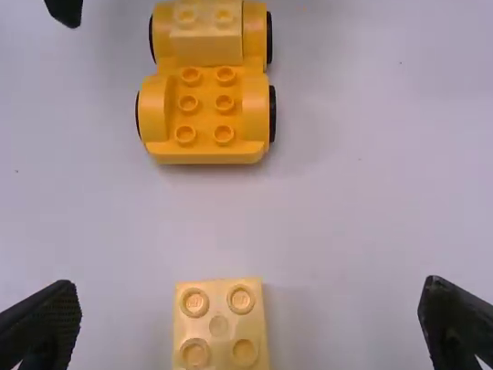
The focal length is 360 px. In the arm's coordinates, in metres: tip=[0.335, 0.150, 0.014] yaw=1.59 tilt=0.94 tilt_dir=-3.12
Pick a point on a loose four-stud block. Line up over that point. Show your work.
Loose four-stud block: pixel (220, 333)
Where the gripper would land: (249, 312)
Gap right in the image ≈ -0.010 m
Gap up in the image ≈ -0.007 m
Image right, in the arm's axes = (cos(yaw), sin(yaw)) = (cos(1.59), sin(1.59)) = (-0.019, 1.000)
Image up, in the arm's axes = (-sin(yaw), cos(yaw)) = (-1.000, -0.019)
Move = gap right × image right + gap up × image up = -0.010 × (-0.019, 1.000) + (-0.007) × (-1.000, -0.019) = (0.007, -0.010) m
Goal = tip + move = (0.335, 0.150) + (0.007, -0.010) = (0.342, 0.140) m
Distance to move = √(0.007² + (-0.010)²) = 0.012 m
Already lined up (within 0.02 m)? 0.012 < 0.02, so yes
